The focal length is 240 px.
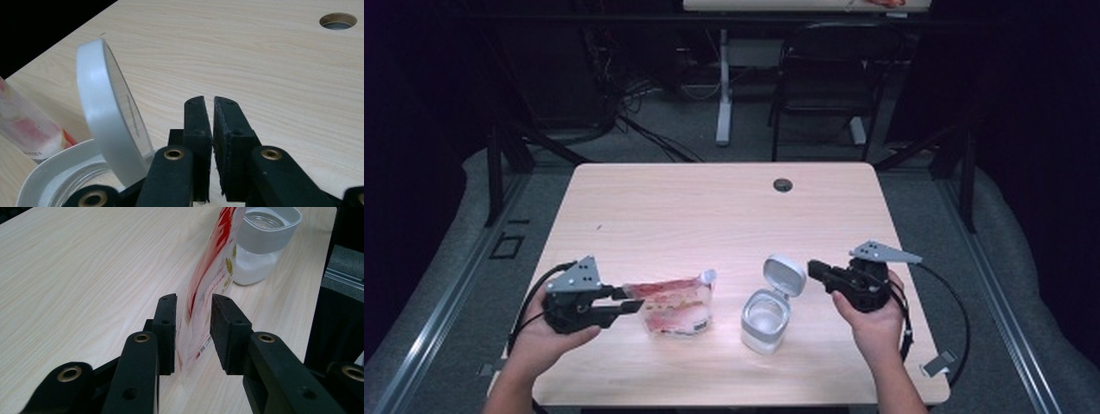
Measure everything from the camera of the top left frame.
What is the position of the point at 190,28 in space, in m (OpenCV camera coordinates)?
(0.016, -0.142, 0.456)

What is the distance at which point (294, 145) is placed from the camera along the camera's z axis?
24.2cm

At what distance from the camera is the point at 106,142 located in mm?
95

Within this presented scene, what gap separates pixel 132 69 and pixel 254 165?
368 mm

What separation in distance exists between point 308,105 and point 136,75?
0.839 feet

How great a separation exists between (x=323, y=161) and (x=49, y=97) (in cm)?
42.2

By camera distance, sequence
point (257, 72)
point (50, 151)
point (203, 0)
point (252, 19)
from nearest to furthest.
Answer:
point (50, 151)
point (257, 72)
point (252, 19)
point (203, 0)

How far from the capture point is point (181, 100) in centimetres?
33.0

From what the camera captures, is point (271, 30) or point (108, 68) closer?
point (108, 68)

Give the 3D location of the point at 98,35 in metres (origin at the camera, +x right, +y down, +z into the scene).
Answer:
(-0.187, -0.150, 0.540)

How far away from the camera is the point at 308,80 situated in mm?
295

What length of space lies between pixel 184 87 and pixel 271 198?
294 millimetres

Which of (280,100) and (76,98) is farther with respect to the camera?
(76,98)

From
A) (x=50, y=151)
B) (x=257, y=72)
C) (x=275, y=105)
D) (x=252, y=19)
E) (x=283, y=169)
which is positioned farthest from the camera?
(x=252, y=19)

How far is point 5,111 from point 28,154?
0.192ft

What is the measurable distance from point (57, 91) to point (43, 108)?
38mm

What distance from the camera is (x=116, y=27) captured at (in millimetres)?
547

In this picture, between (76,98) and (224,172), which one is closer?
(224,172)

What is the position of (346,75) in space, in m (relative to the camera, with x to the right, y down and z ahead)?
(0.199, -0.034, 0.284)

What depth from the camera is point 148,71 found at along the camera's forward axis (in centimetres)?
39.7

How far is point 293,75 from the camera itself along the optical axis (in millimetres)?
307

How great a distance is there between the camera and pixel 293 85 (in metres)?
0.295

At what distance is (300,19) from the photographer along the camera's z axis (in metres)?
0.384
